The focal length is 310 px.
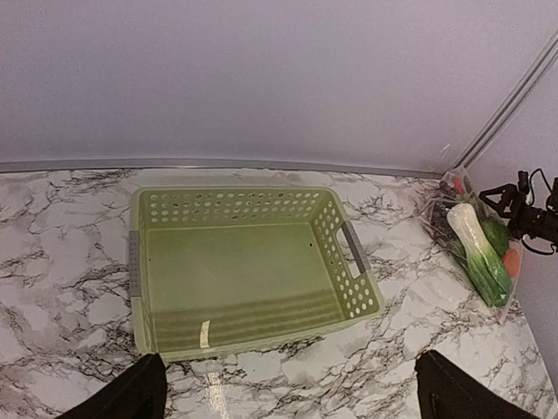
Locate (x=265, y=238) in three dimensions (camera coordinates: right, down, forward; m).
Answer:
(-0.020, 0.045, 0.472)

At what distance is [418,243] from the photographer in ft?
1.89

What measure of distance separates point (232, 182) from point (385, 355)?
378 mm

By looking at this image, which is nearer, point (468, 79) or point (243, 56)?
point (243, 56)

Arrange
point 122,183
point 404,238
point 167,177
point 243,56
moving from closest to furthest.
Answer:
point 243,56 < point 122,183 < point 167,177 < point 404,238

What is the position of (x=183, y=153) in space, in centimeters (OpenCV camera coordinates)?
(-17.7, -10.3, 54.2)

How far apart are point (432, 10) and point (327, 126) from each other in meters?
0.30

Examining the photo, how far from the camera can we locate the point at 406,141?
0.66 metres

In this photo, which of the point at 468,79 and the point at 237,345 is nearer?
the point at 237,345

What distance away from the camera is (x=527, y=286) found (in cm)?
57.9

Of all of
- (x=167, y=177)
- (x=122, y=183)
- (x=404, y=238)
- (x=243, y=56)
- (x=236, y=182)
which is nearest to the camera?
(x=243, y=56)

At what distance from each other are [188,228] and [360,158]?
1.379 feet

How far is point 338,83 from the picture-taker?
49.9 centimetres

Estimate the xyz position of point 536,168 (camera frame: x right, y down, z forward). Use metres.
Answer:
(0.639, -0.106, 0.569)

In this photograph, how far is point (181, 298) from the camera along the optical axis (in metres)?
0.37

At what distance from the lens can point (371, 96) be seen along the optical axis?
0.54 metres

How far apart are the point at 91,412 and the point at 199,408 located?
0.996 ft

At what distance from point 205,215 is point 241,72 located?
22.6cm

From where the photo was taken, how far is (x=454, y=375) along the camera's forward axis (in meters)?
0.07

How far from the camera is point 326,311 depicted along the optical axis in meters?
0.42

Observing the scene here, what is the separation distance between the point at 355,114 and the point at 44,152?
1.940 ft

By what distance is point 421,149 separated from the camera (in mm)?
700

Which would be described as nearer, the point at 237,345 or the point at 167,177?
the point at 237,345
